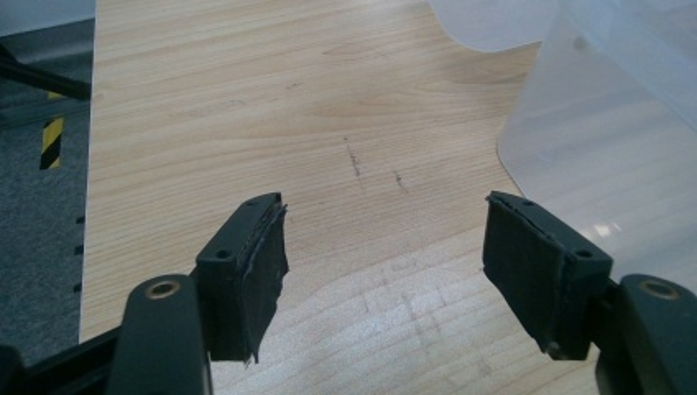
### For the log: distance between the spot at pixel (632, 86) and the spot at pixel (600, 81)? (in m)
roughly 0.013 metres

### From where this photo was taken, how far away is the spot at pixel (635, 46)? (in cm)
roughly 11.3 centimetres

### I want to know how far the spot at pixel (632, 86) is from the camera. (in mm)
roughly 119 millimetres

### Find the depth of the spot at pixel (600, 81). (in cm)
roughly 13.1 centimetres

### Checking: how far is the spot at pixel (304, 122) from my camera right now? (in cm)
roughly 22.6 centimetres

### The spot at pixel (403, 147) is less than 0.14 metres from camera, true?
nope

